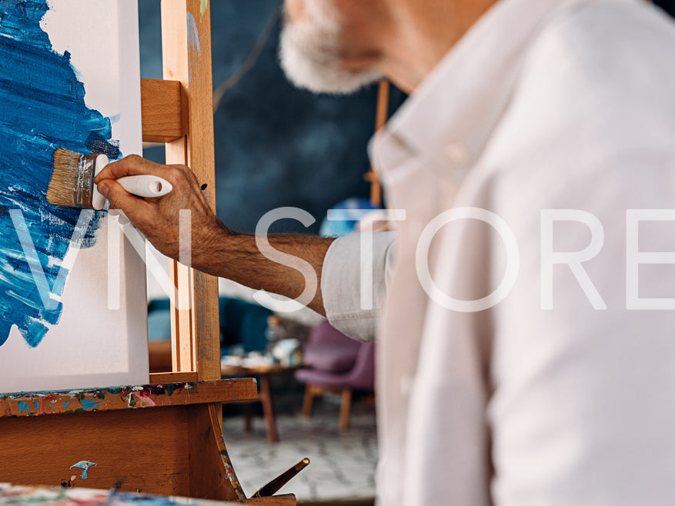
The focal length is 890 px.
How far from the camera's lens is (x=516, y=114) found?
0.59 m

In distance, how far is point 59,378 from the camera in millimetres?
1202

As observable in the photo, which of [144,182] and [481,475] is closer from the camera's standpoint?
[481,475]

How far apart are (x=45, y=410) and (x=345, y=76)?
23.4 inches

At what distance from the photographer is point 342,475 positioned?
4146 millimetres

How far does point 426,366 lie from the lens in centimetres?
60

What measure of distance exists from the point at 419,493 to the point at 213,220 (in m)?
0.75

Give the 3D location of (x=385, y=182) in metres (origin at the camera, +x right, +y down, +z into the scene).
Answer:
(0.04, -0.05, 0.68)

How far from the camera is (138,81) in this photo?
1311 mm

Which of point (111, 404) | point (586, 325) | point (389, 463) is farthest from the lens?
point (111, 404)

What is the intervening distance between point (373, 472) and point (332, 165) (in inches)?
112

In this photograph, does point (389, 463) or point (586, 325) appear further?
point (389, 463)

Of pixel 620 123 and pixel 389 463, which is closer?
pixel 620 123

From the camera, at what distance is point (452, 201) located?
662mm

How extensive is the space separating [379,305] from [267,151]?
5154 millimetres

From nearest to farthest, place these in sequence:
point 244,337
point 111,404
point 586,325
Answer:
point 586,325
point 111,404
point 244,337

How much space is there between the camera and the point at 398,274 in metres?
0.66

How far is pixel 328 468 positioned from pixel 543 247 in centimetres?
392

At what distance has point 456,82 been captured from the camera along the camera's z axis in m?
0.65

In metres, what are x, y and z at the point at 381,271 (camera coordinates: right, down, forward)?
(0.06, 0.03, 1.24)

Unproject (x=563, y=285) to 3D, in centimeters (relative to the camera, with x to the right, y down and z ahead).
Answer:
(13, 2, 52)

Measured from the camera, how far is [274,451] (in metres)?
4.70

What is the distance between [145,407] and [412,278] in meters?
0.69
